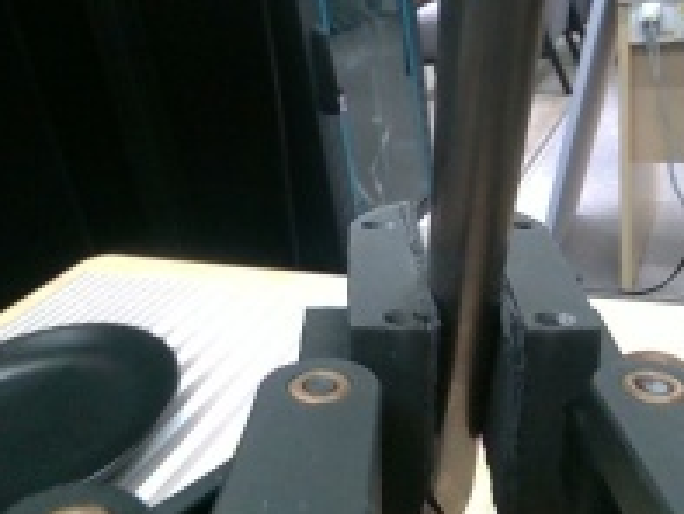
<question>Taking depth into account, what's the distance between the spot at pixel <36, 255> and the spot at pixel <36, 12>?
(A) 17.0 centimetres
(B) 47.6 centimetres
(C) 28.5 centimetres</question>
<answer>(B) 47.6 centimetres</answer>
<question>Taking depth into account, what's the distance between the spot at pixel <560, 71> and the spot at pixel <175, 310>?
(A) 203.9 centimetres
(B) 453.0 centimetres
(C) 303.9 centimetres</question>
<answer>(C) 303.9 centimetres</answer>
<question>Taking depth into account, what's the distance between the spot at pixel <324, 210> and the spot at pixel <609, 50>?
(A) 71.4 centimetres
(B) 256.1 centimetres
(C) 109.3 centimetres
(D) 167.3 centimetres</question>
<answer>(A) 71.4 centimetres</answer>
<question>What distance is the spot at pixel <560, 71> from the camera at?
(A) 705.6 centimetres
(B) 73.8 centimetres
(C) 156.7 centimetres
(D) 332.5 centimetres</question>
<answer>(D) 332.5 centimetres</answer>
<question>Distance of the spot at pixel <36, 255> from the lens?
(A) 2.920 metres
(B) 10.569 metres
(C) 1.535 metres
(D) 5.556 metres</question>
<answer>(C) 1.535 metres</answer>
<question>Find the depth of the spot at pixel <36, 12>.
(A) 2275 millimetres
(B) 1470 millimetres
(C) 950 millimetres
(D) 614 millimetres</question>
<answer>(B) 1470 millimetres</answer>
